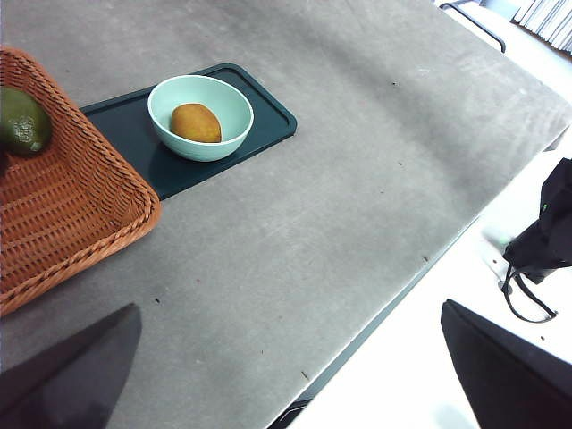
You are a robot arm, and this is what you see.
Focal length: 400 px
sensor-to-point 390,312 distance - 18.0in
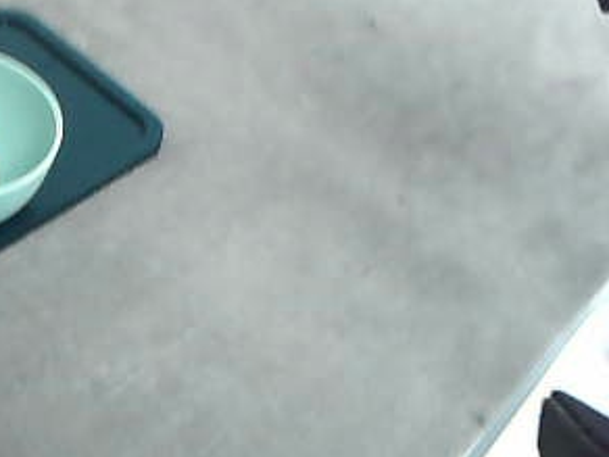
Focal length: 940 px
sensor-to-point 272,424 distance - 19.3in
